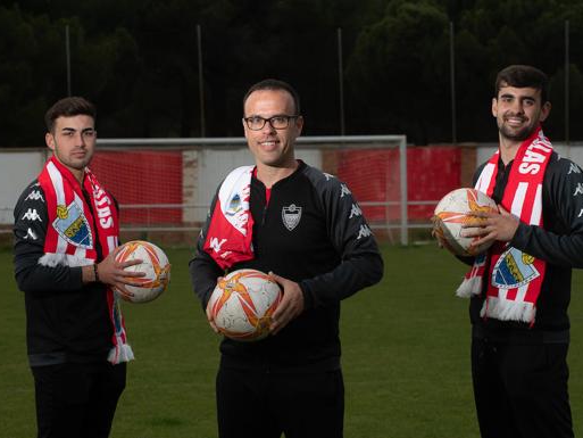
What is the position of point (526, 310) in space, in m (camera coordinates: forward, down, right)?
(6.00, 0.44, 1.13)

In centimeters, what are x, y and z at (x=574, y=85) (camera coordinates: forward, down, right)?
(4787, -509, 1083)

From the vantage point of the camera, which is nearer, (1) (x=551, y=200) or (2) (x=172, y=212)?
(1) (x=551, y=200)

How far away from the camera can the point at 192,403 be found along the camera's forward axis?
10678 mm

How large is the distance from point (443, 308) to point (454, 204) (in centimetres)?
1126

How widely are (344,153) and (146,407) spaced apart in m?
21.1

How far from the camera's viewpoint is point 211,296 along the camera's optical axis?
17.3 feet

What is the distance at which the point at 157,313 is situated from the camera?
1711cm

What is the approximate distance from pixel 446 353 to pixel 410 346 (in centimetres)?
63

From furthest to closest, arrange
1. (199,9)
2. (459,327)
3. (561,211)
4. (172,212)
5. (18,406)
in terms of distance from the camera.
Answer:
(199,9) → (172,212) → (459,327) → (18,406) → (561,211)

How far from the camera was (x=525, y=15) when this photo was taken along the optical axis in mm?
50490

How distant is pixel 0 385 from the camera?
11556mm

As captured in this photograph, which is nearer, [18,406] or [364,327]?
[18,406]

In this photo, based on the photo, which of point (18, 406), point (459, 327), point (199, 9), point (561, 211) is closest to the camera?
point (561, 211)

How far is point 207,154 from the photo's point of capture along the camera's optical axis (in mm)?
31386

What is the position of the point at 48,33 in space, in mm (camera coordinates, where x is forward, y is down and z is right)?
(43012, -6376, -8370)

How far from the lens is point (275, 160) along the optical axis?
5336 mm

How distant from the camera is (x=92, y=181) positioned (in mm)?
6748

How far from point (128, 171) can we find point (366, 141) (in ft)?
20.1

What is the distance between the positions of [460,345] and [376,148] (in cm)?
1804

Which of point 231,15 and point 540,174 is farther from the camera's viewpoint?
point 231,15

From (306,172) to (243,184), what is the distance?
11.0 inches

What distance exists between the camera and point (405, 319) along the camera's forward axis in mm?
16128
